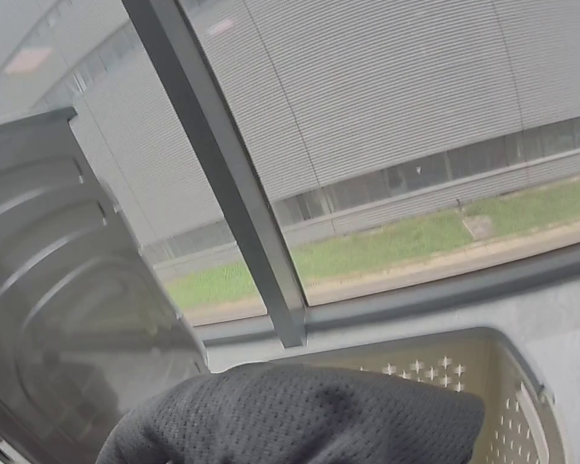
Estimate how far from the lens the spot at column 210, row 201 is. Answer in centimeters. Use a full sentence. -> The distance between the lens and the spot at column 210, row 201 is 91.1 cm.
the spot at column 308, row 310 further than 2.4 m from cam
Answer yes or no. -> No.
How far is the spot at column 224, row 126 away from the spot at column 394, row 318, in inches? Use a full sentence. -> The real-world distance between the spot at column 224, row 126 and the spot at column 394, row 318 is approximately 29.2 in.
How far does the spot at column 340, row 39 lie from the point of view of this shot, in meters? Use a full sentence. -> The estimated depth of the spot at column 340, row 39 from the camera is 0.727 m.
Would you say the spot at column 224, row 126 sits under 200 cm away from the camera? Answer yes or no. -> Yes.
